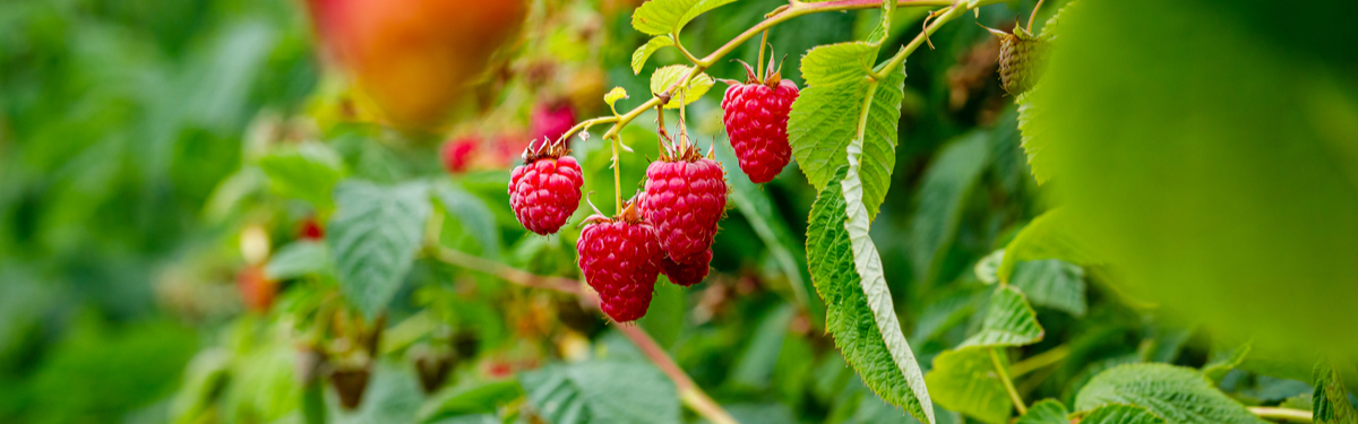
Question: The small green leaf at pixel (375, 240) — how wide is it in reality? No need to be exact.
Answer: 0.03 m.

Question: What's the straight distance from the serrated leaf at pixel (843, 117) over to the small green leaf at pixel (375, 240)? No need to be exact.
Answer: 0.19 m.

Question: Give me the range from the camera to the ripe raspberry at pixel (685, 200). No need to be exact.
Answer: 0.19 m.

